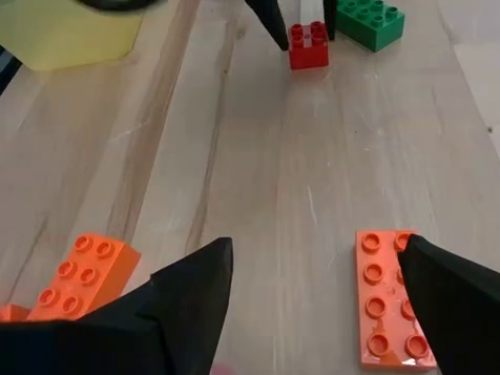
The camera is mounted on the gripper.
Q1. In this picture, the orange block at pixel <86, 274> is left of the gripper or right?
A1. The answer is left.

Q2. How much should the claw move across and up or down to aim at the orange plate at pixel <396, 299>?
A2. That's 1.6 inches right and 1.8 inches down.

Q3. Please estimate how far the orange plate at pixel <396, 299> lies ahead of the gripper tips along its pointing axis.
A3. Something like 1.3 inches.

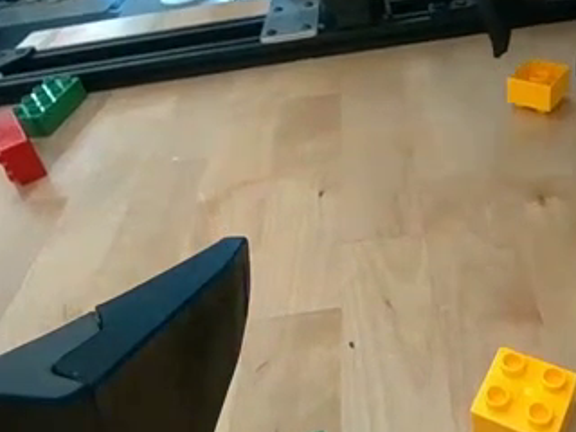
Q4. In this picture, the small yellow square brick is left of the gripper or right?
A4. The answer is right.

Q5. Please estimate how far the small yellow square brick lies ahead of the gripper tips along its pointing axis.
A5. Something like 3.1 inches.

